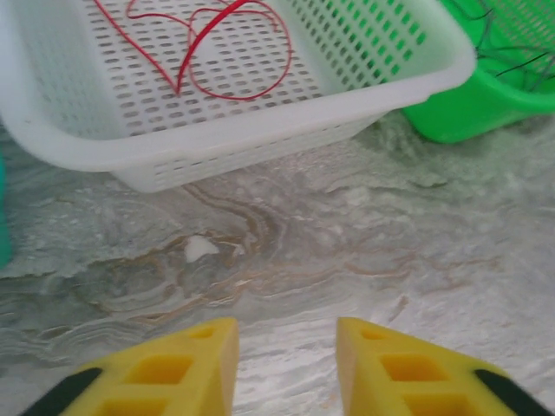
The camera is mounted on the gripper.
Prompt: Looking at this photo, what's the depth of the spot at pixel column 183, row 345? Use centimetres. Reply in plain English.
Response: I'd estimate 7.3 centimetres.

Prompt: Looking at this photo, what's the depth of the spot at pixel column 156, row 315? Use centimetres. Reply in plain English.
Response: I'd estimate 20.7 centimetres.

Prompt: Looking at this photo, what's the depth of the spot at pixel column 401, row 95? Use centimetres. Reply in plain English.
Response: I'd estimate 18.4 centimetres.

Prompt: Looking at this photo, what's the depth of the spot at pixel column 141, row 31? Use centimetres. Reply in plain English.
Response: I'd estimate 29.6 centimetres.

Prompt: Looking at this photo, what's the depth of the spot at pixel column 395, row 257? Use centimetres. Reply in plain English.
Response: I'd estimate 26.2 centimetres.

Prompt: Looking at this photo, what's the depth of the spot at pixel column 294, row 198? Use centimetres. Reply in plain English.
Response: I'd estimate 26.4 centimetres.

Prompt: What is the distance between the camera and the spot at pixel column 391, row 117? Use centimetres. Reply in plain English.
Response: Maybe 32.7 centimetres.

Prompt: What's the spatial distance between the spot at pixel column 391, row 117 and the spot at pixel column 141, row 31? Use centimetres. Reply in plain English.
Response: Just about 24.0 centimetres.

